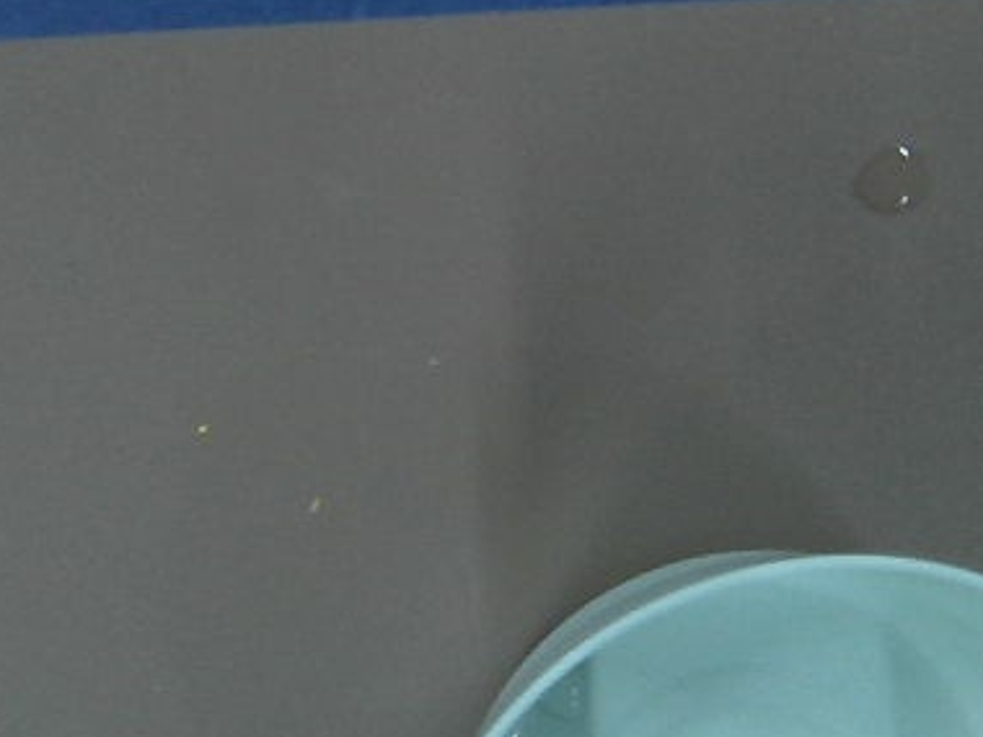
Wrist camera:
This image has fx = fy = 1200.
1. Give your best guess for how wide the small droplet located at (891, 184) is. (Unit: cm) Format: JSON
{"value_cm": 1.1}
